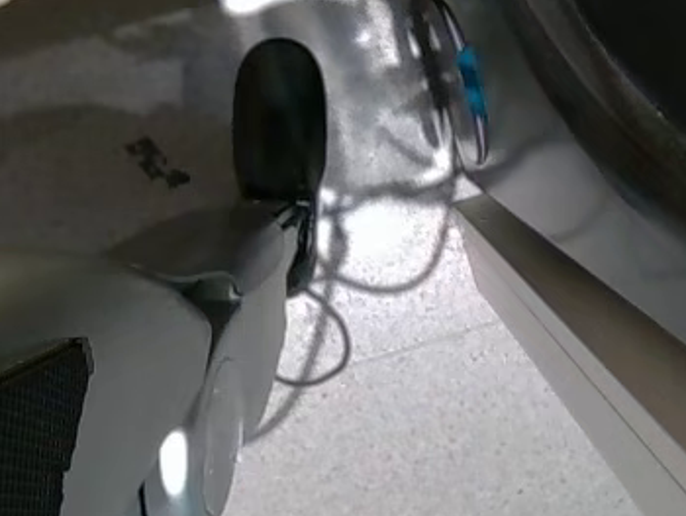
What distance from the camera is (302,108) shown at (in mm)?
572

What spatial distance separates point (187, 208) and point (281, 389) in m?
0.162

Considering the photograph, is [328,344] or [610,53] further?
[328,344]

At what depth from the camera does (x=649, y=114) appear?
0.239 m

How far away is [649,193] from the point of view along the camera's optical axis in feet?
0.809

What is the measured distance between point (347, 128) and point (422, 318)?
0.166 m

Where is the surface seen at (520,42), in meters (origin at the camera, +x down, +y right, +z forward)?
(-0.093, 0.077, 0.337)

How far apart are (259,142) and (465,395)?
0.267 metres

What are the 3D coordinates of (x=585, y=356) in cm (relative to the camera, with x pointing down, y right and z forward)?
(3.7, 9.0, 28.2)

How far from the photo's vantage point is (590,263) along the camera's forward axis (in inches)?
12.66

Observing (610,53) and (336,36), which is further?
(336,36)

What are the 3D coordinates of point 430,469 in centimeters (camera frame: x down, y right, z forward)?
(18.2, 7.4, 65.0)

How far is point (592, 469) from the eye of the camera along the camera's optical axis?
0.663 m

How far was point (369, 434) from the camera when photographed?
2.091ft

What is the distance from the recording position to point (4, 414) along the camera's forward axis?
0.270 ft

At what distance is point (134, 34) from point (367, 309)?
0.276 metres

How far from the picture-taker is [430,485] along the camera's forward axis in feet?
2.143

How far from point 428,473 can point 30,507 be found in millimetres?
596

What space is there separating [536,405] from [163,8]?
1.427 ft

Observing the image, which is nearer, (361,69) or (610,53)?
(610,53)

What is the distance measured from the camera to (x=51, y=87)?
0.579 metres
